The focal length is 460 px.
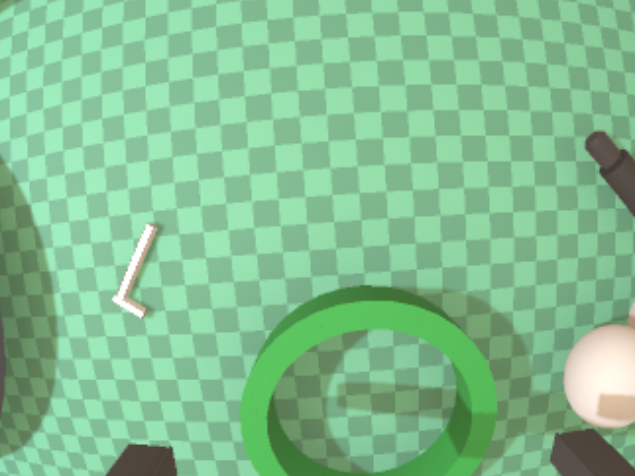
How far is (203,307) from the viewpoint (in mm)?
176

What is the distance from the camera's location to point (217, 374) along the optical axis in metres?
0.179

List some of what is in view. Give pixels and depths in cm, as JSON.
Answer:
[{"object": "ball", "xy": [612, 376], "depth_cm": 13.5}, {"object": "plug", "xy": [630, 183], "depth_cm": 15.0}, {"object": "hex key", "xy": [132, 272], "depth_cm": 17.0}]

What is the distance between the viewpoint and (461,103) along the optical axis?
6.46 inches

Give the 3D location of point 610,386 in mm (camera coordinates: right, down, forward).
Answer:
(106, 52, 135)

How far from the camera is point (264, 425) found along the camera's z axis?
155 mm

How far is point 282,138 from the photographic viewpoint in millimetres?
168

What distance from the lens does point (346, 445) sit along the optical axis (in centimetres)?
18.0

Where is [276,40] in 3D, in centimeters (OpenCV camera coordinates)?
(-1.6, -7.6, 16.4)

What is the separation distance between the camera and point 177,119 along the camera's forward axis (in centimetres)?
16.8

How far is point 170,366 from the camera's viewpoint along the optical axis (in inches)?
7.04
